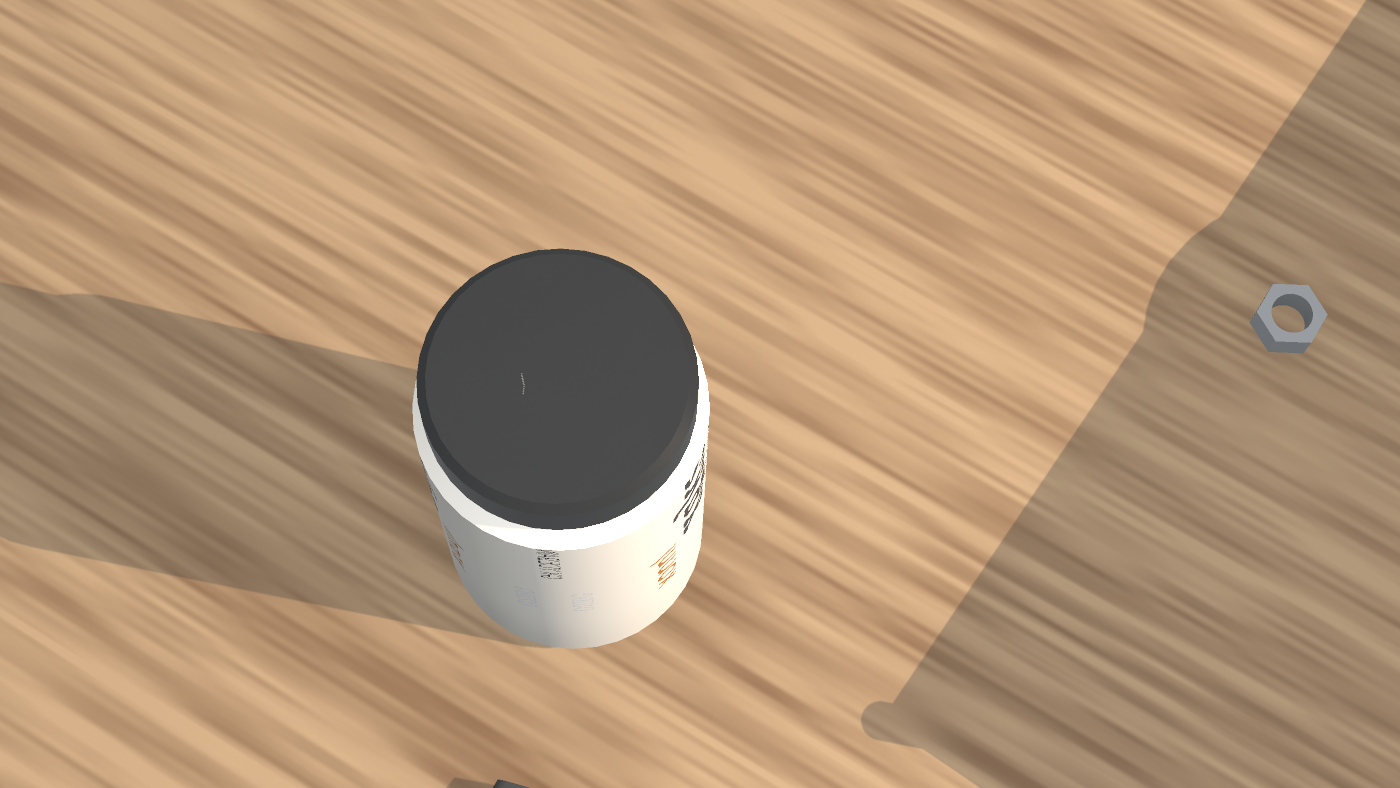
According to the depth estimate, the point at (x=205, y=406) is 24.7 inches from the camera.
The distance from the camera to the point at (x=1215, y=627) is 24.2 inches.
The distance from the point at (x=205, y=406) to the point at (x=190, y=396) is 0.2 inches.
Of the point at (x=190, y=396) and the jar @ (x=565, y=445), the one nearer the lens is the jar @ (x=565, y=445).
